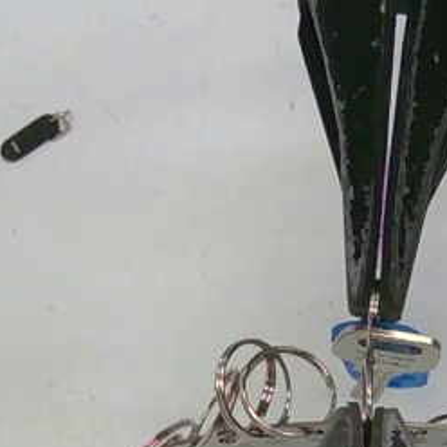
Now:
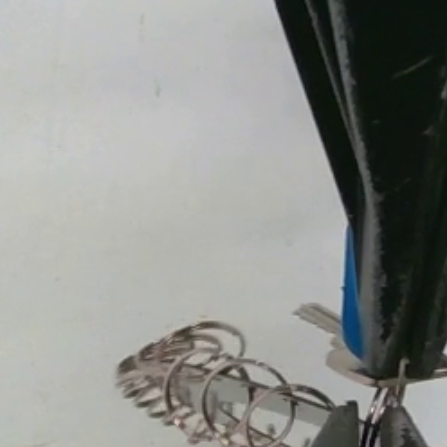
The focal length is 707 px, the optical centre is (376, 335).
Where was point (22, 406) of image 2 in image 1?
[172, 385]
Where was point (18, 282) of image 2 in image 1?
[171, 277]
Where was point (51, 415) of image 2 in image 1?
[196, 393]
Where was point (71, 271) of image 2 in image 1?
[215, 267]
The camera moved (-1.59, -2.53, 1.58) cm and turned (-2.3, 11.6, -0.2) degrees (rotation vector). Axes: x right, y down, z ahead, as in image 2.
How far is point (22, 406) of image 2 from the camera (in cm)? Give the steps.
In image 1: (172, 385)
Lens distortion: small
With the camera's turn undone = (172, 385) rotated by (2.3, -11.6, 0.2) degrees = (5, 358)
Parallax in y = 358 − 406 = -48 px
Pixels from centre = 358 − 335 = 23 px
Depth = (focal length × move down − pixels from centre × move ahead) ÷ parallax = (707 × (-2.53) − 23 × 1.58) ÷ (-48) = (-1788.71 − 36.34) ÷ (-48) = -1825.05 ÷ (-48) = 38.0 cm
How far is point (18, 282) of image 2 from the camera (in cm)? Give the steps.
In image 1: (171, 277)
Lens distortion: small
With the camera's turn undone = (171, 277) rotated by (2.3, -11.6, 0.2) degrees = (3, 241)
Parallax in y = 241 − 282 = -41 px
Pixels from centre = 241 − 335 = -94 px
Depth = (focal length × move down − pixels from centre × move ahead) ÷ parallax = (707 × (-2.53) − (-94) × 1.58) ÷ (-41) = (-1788.71 − (-148.52)) ÷ (-41) = -1640.19 ÷ (-41) = 40.0 cm
